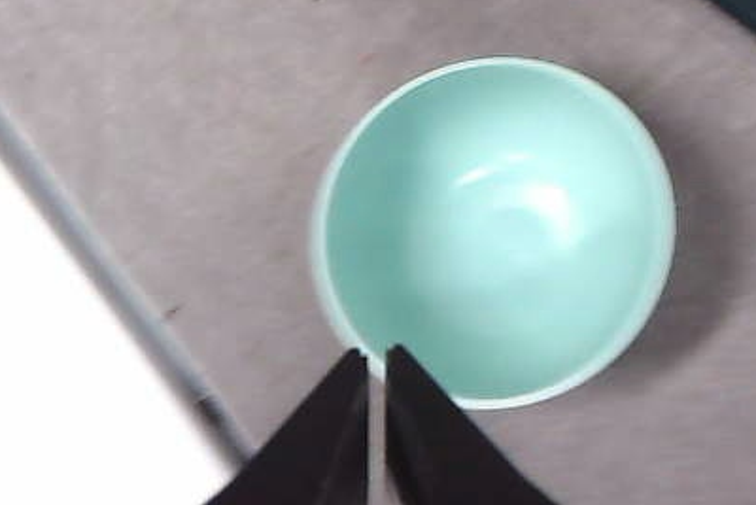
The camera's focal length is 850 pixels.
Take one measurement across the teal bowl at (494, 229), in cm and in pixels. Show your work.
Real size ~ 11.5 cm
Edge pixels: (330, 167), (660, 292)
Size in pixels = sqrt((660 - 330)**2 + (292 - 167)**2) = 353 px
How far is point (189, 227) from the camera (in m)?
0.382
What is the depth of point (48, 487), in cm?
36.4
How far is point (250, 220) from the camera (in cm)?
37.4
